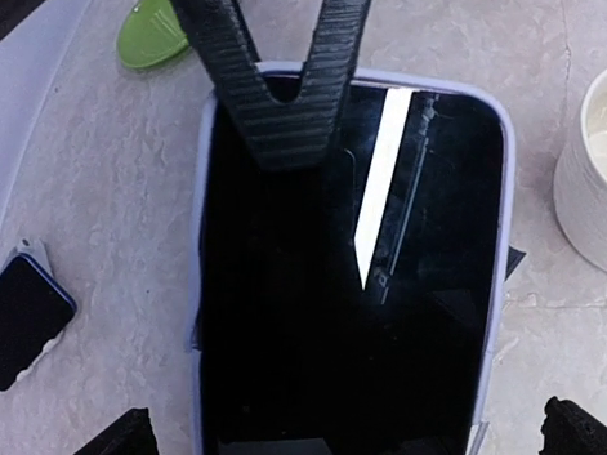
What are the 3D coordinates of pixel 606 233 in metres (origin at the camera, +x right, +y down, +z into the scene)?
(0.148, 0.004, 0.189)

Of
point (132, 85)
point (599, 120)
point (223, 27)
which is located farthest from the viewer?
point (132, 85)

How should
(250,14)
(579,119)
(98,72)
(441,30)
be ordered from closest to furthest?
(579,119), (441,30), (250,14), (98,72)

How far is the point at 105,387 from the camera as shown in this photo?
0.343 meters

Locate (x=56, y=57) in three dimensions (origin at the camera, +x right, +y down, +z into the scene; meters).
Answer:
(-0.372, -0.246, 0.577)

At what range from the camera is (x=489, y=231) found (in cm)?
10.0

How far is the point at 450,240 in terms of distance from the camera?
0.335 ft

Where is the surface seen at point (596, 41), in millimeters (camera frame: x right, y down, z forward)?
(212, -136, 265)

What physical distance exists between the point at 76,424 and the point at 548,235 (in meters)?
0.399

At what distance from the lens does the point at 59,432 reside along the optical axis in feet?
1.150

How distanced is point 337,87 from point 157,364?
0.972 feet

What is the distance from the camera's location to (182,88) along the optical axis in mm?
416

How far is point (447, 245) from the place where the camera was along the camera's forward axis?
10.2cm

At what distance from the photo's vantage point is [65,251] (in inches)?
16.30

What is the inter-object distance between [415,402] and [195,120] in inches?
13.54

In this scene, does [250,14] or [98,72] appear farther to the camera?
[98,72]

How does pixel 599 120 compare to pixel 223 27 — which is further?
pixel 599 120

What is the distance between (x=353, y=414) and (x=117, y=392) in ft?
0.976

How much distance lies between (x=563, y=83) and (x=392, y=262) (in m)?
0.253

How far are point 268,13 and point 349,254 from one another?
1.214 feet

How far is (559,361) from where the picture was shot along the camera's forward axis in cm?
22.1

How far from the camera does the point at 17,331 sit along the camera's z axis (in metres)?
0.340

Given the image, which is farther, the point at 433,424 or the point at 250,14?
the point at 250,14
